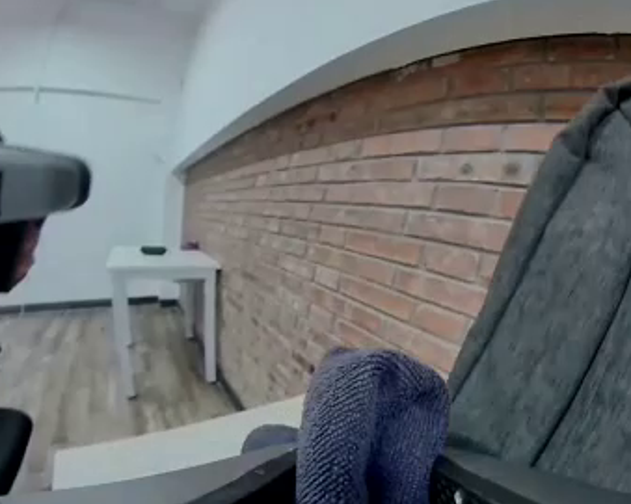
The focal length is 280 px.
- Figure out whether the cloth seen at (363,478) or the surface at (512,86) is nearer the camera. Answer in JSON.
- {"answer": "cloth seen at (363,478)"}
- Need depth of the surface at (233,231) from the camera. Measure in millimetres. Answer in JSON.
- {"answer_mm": 1429}
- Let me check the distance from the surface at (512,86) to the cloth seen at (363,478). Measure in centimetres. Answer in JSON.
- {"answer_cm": 57.7}
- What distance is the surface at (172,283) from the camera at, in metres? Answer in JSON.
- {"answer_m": 2.846}
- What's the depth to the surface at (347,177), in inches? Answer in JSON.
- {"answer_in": 28.6}
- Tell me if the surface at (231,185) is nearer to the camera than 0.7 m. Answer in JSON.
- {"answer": false}
